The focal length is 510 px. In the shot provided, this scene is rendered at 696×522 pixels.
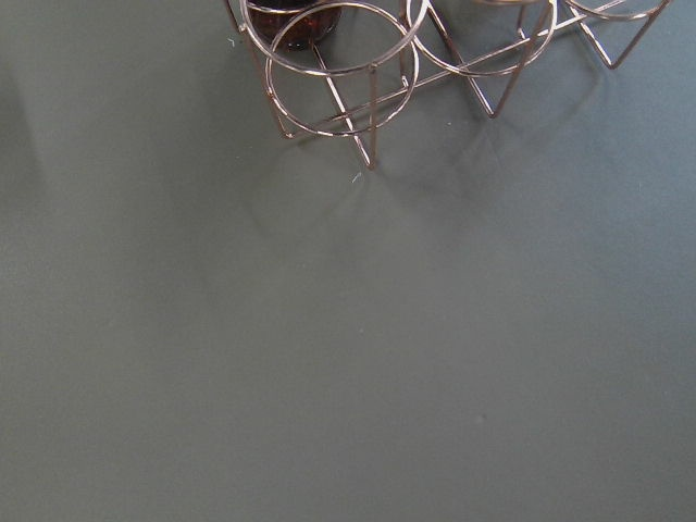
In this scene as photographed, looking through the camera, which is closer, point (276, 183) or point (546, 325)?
point (546, 325)

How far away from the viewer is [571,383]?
1.001ft

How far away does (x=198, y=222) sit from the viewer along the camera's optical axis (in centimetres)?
33.9

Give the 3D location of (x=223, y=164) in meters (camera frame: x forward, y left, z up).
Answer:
(0.348, 0.086, 0.068)

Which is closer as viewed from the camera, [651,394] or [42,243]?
[651,394]

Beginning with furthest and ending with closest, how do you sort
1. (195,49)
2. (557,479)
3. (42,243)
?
(195,49)
(42,243)
(557,479)

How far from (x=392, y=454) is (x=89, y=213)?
10.01 inches

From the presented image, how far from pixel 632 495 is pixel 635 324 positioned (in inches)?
3.90

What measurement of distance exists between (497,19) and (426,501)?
1.071ft

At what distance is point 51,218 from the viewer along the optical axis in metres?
0.345

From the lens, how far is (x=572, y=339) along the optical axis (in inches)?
12.23

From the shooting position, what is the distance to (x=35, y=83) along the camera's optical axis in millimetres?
369

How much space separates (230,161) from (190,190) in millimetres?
33

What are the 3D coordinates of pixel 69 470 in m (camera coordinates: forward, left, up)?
(0.309, 0.171, -0.127)

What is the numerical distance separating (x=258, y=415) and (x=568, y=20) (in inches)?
13.50

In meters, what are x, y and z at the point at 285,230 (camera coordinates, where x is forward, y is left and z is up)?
(0.335, 0.042, 0.022)

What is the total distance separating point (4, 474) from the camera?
0.310 metres

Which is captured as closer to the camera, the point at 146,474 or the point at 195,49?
the point at 146,474

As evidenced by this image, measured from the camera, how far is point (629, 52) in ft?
1.072

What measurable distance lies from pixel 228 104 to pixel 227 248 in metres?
0.105

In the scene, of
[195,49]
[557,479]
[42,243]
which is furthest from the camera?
[195,49]

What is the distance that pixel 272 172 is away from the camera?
34.5cm

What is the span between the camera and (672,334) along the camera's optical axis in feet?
1.011
